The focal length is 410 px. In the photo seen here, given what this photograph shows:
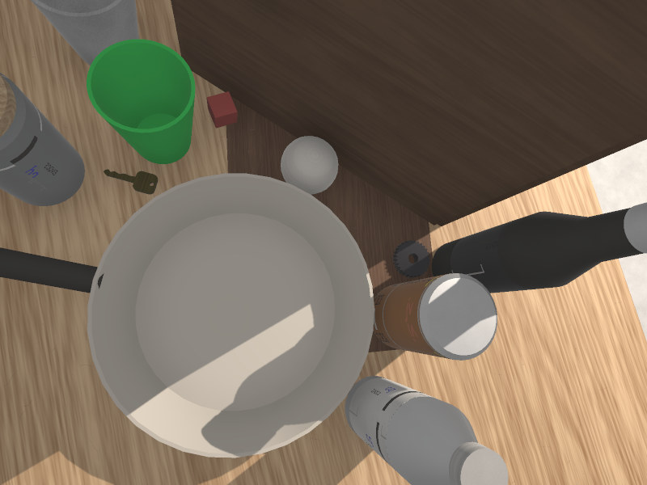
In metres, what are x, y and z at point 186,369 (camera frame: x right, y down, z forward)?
(-0.124, 0.115, 0.373)

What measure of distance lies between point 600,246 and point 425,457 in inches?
6.86

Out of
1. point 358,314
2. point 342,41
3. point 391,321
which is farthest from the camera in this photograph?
point 358,314

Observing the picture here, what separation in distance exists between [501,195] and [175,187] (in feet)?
0.913

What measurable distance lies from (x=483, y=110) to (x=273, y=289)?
0.242m

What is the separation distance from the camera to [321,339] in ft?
1.325

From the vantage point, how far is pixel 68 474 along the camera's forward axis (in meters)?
0.343

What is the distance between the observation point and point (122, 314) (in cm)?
35.7

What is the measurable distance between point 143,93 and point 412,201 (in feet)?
0.918

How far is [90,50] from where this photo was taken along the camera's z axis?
36.9 cm

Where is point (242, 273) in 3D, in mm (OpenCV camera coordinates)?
(-79, 30, 398)

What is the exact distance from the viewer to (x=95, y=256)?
14.83 inches

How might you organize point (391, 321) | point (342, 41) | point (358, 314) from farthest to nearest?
point (358, 314) → point (391, 321) → point (342, 41)

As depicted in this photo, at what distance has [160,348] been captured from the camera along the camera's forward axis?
37.1 centimetres

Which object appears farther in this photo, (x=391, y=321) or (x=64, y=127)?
(x=64, y=127)

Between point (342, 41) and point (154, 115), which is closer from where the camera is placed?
point (342, 41)

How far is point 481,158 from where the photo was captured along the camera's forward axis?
315 mm

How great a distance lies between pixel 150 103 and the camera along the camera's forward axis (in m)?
0.389

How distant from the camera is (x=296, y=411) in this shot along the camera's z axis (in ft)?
1.205

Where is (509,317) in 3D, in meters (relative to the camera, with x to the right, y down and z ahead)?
(0.206, 0.083, 0.458)

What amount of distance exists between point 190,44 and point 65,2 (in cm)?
11.8

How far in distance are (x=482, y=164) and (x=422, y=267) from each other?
0.145m
